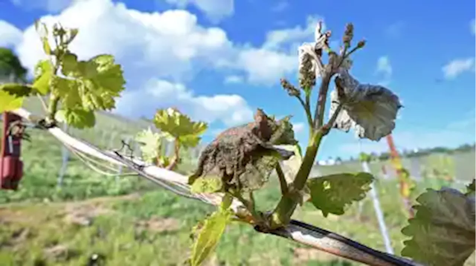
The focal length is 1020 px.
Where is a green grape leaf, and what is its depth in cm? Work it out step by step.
Location: (92, 81)
Endpoints: (62, 72), (122, 89)
Apparent size = √((122 − 62)² + (89 − 72)²) = 62 px
Real size ≈ 5.1 cm
Depth = focal length × real size ÷ apparent size = 1020 × 5.1 ÷ 62 = 83.9 cm
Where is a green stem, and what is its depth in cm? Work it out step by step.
Location: (296, 184)
Endpoints: (276, 227), (321, 130)
Apparent size = √((321 − 276)² + (227 − 130)²) = 107 px
Real size ≈ 5.3 cm
Depth = focal length × real size ÷ apparent size = 1020 × 5.3 ÷ 107 = 50.5 cm
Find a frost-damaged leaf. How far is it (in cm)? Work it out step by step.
Location: (244, 154)
Endpoints: (189, 183), (291, 128)
Apparent size = √((291 − 189)² + (183 − 128)²) = 116 px
Real size ≈ 5.5 cm
Depth = focal length × real size ÷ apparent size = 1020 × 5.5 ÷ 116 = 48.4 cm
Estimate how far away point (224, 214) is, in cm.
50.6
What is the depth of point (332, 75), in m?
0.500
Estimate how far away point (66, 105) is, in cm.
83.4
